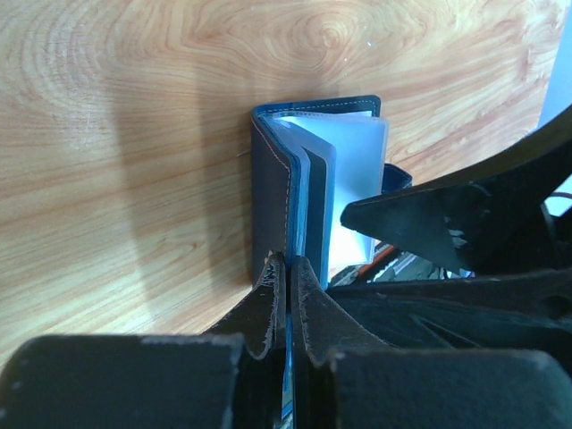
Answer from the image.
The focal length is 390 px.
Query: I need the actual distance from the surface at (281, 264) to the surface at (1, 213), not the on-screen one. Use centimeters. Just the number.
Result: 9.2
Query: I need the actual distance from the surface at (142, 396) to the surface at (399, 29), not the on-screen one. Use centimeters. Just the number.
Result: 27.8
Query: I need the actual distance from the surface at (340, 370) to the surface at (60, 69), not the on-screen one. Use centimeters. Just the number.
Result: 13.3
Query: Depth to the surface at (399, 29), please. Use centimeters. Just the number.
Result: 25.6
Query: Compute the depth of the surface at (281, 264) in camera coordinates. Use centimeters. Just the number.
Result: 13.0
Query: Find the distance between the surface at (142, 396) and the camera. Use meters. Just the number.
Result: 0.031
